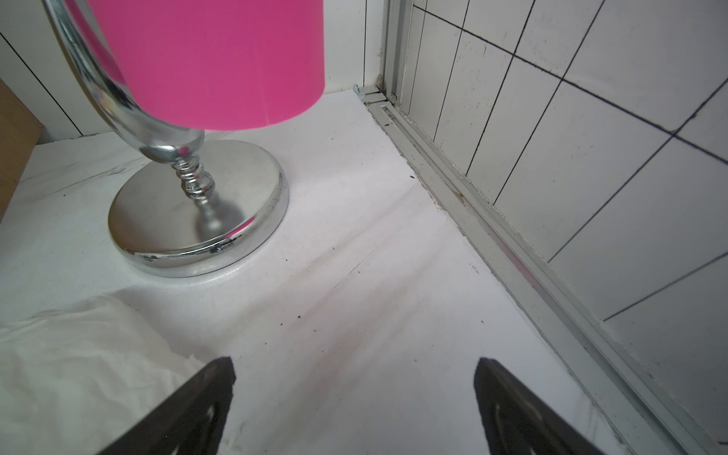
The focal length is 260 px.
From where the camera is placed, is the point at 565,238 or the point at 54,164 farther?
the point at 54,164

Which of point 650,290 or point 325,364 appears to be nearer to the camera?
point 325,364

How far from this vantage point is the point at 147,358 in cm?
16.1

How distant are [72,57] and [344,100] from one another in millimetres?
319

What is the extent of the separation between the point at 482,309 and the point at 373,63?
39.7cm

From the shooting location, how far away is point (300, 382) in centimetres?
15.4

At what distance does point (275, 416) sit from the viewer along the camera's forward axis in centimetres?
14.3

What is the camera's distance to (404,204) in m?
0.25

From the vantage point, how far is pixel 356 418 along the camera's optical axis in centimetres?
14.4

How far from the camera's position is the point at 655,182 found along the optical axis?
180 mm

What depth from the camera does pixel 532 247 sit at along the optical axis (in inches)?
10.16

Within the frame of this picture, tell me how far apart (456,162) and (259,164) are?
0.831 ft

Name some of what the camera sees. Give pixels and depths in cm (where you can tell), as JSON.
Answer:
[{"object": "silver stand", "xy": [197, 212], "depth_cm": 21.5}, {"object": "hanging pink glass", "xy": [212, 59]}]

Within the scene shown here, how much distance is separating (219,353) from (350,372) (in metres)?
0.09

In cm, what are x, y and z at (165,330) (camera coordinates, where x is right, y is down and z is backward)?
(-12.9, 6.5, -17.2)

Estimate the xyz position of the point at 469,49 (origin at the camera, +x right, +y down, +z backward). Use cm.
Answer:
(13.1, -19.1, -29.2)

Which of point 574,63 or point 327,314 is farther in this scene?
point 574,63

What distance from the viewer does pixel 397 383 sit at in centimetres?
15.5
